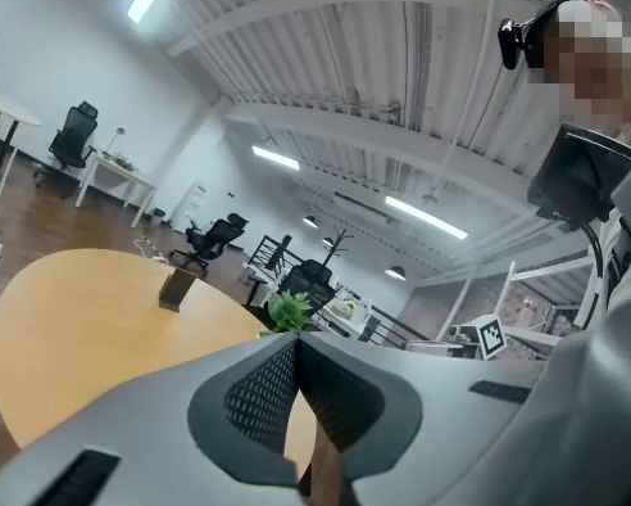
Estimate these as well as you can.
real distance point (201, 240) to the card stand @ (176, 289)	214.8 centimetres
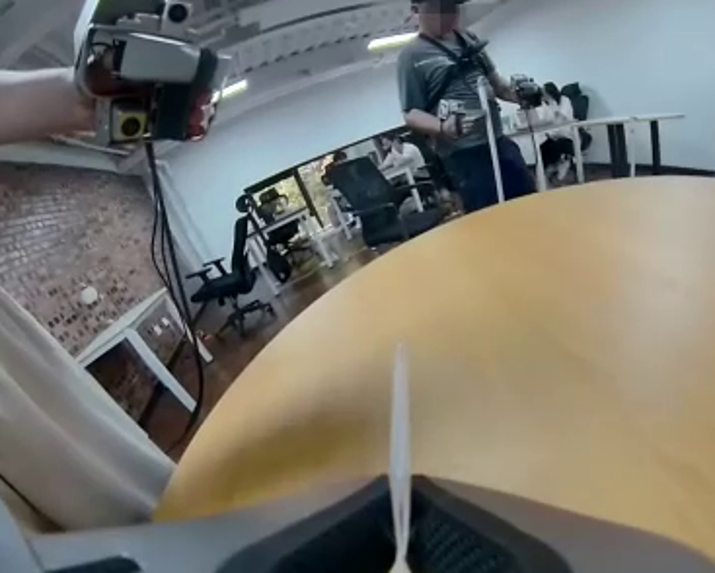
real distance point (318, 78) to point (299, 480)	517.1 centimetres
